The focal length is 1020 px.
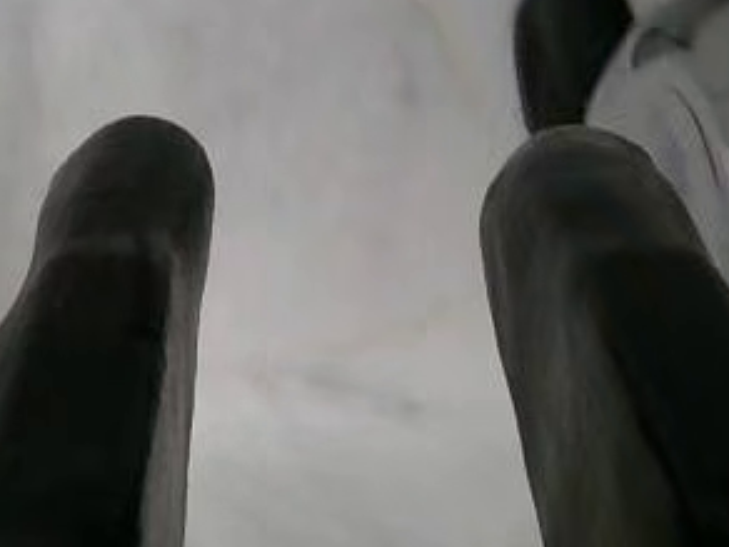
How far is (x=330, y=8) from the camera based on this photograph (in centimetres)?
60.0

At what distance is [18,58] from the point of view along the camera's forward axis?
62.0 cm

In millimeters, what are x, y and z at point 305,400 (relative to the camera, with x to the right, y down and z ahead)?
(-41, 86, 710)

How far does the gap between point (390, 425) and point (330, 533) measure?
100mm

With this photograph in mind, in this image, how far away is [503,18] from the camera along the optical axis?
59.7 centimetres

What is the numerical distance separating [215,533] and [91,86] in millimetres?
339

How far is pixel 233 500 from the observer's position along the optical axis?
2.455 feet

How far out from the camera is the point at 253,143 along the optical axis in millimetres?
638

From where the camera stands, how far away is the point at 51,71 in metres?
0.62

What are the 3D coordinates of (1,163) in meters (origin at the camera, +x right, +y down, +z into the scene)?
(-0.239, -0.071, 0.651)

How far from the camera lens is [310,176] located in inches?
25.38

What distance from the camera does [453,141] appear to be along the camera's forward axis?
63.0 cm

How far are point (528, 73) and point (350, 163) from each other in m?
0.12

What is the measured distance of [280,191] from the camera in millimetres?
650

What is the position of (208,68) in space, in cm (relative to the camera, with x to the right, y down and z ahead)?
(-9.7, -12.7, 61.9)
